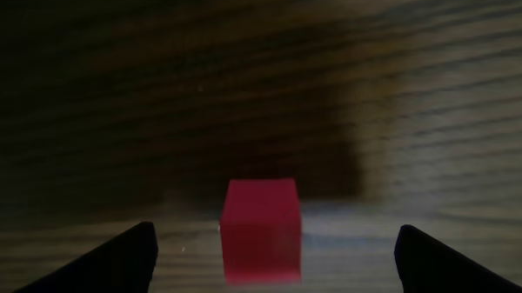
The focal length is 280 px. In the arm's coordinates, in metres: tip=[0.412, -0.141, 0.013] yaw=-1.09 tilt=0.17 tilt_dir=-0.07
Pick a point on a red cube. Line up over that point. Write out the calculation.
Red cube: pixel (260, 229)
Spot straight below the gripper: (272, 241)
Offset right in the image ~ -0.003 m
Offset up in the image ~ 0.009 m
Image right, in the arm's axes = (cos(yaw), sin(yaw)) = (cos(-1.09), sin(-1.09)) = (0.462, -0.887)
Image up, in the arm's axes = (-sin(yaw), cos(yaw)) = (0.887, 0.462)
Move = offset right * image right + offset up * image up = -0.003 * (0.462, -0.887) + 0.009 * (0.887, 0.462) = (0.007, 0.007) m
Target = tip + move = (0.412, -0.141) + (0.007, 0.007) = (0.419, -0.134) m
Length of the move = sqrt(0.007**2 + 0.007**2) = 0.010 m
Lined up before the move (within 0.02 m)? 0.010 < 0.02, so yes
